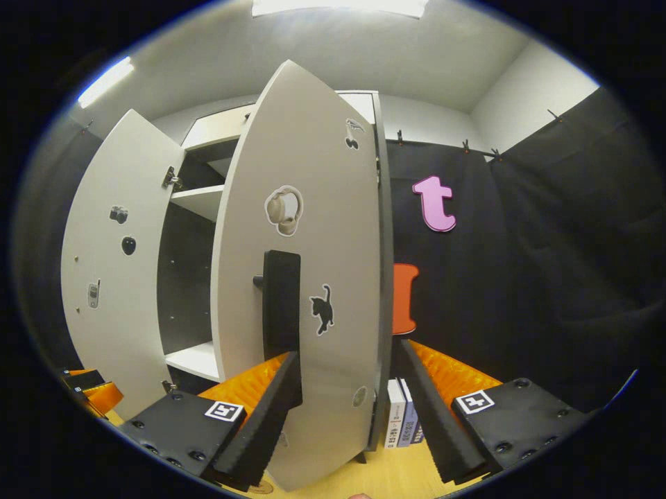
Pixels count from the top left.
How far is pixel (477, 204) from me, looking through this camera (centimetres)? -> Roughly 79.9 centimetres.
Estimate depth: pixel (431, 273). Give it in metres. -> Roughly 0.770 metres.
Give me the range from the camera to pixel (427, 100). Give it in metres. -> Roughly 1.383 metres.
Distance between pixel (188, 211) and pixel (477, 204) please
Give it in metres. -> Roughly 1.080 metres.
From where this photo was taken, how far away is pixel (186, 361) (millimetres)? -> Roughly 397 millimetres.
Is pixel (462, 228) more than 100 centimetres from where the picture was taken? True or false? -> False.
